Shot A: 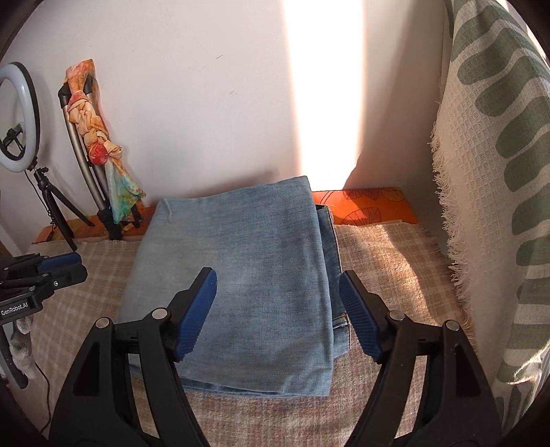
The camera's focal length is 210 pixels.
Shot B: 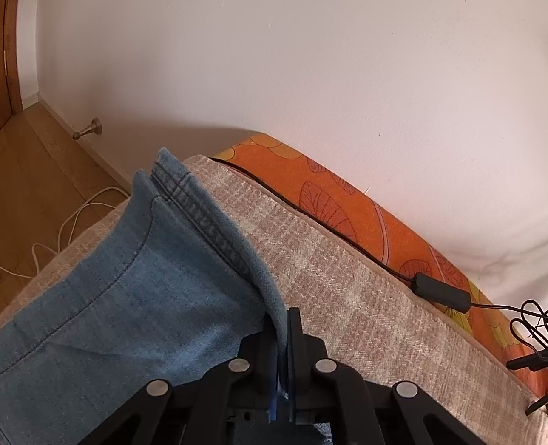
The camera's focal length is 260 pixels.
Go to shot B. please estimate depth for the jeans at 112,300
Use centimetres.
12.8 centimetres
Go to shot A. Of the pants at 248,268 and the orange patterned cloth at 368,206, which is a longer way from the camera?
the orange patterned cloth
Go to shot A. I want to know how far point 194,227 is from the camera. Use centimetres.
26.7 centimetres
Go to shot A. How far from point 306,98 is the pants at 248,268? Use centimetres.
23.0 centimetres
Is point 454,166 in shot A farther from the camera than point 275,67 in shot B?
no
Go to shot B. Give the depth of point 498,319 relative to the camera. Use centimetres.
22.8 centimetres
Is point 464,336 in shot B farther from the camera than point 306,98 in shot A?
no
